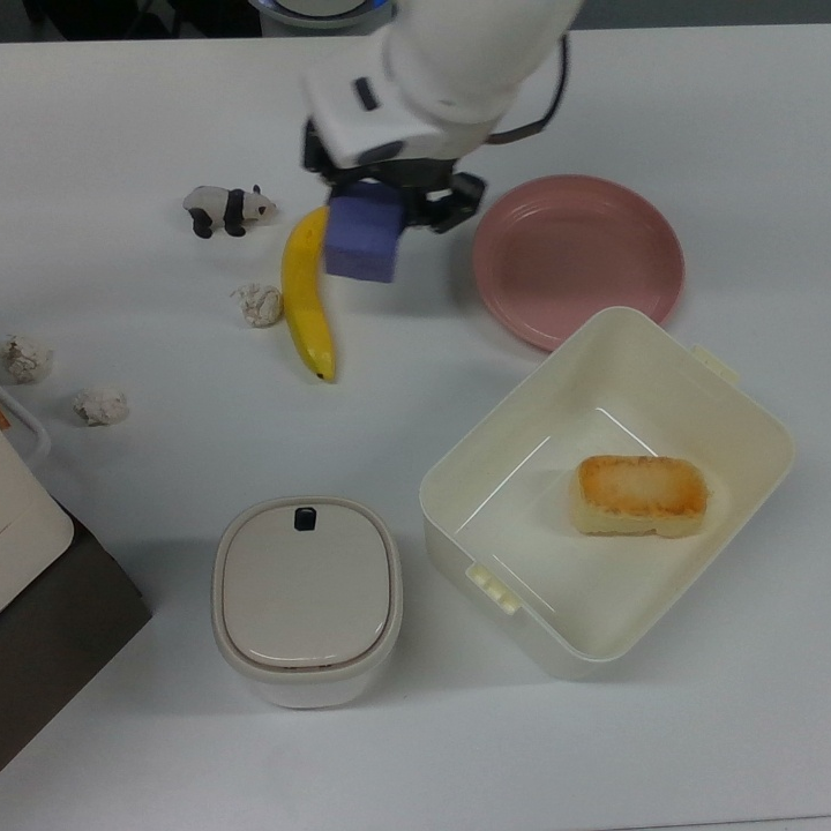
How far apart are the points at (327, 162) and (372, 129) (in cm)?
16.7
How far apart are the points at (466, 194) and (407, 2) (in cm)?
18.9
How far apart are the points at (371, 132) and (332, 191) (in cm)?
18.8
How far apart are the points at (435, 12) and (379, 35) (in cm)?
8.4
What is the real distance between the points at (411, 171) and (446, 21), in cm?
15.5
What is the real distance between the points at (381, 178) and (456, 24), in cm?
22.5
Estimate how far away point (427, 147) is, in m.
0.65
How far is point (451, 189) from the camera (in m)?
0.76
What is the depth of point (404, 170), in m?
0.70
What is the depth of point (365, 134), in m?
0.62
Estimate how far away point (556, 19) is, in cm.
53.9
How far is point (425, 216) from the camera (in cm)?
80.0
